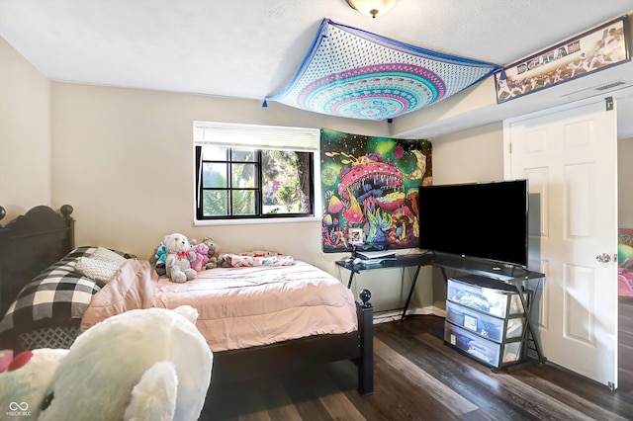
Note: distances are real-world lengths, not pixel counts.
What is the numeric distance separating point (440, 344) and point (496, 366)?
536 mm

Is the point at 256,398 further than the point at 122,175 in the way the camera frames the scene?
No

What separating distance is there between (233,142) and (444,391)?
2655mm

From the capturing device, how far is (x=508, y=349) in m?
2.40

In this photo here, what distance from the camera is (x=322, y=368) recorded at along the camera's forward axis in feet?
7.98

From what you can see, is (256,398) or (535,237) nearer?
(256,398)

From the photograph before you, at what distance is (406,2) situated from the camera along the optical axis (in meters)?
1.53

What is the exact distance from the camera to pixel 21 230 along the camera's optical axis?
72.2 inches

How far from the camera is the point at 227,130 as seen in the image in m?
3.01

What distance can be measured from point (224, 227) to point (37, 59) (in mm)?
1778

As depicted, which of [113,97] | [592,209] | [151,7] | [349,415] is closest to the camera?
[151,7]

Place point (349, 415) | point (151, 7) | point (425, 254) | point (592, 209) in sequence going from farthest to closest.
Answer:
point (425, 254) > point (592, 209) > point (349, 415) > point (151, 7)

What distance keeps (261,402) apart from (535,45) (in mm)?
2834

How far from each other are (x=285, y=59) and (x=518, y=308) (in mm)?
2542

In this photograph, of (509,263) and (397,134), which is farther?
(397,134)

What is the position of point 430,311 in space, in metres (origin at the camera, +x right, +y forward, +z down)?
(1.33, 3.66, 1.18)

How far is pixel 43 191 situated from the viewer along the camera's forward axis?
2.34m

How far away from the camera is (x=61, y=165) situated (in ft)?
8.27

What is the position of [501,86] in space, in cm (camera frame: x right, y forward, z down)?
(133, 225, -89)

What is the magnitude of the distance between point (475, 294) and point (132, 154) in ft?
10.3

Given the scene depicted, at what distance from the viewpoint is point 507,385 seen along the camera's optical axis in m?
2.18

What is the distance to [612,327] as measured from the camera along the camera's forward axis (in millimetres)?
2125

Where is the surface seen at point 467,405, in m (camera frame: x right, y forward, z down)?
(0.94, 1.95, 1.22)
